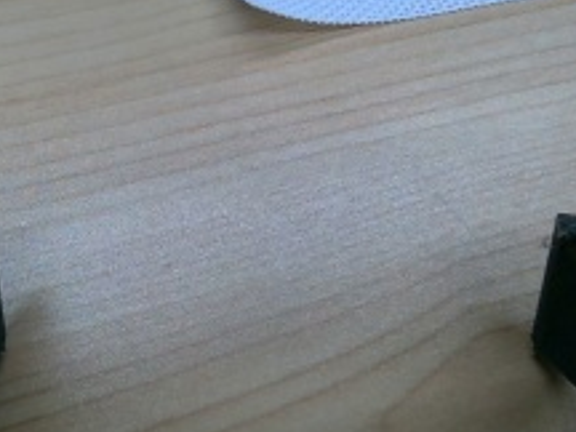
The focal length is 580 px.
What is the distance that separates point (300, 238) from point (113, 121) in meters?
0.045

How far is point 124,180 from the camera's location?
10.9 cm

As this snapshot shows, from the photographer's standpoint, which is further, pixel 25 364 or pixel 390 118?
pixel 390 118

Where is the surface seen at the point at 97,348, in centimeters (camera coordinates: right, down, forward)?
(-3.2, 2.2, 9.5)

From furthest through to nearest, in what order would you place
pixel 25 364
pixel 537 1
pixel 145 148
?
pixel 537 1
pixel 145 148
pixel 25 364

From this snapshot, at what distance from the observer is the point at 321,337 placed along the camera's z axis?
0.101 metres

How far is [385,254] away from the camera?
11.0 cm

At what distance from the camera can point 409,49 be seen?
13.1cm

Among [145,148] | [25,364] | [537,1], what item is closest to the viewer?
[25,364]

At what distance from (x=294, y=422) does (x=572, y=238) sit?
4.9cm

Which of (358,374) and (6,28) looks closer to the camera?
(358,374)

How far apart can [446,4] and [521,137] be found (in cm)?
3.7

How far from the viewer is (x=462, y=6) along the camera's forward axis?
13.8cm

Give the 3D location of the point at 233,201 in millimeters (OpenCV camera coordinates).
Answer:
(-11, -3, 110)

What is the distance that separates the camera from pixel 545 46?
136mm

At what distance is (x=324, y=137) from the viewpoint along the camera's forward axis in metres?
0.119

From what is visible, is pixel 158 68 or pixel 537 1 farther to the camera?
pixel 537 1

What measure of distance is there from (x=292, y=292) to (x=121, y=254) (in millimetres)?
32

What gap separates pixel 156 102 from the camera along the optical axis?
11.8cm

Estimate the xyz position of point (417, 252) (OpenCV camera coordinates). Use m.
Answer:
(0.023, 0.007, 0.111)

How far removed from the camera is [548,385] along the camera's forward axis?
10.3 cm

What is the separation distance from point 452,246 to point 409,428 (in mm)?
34
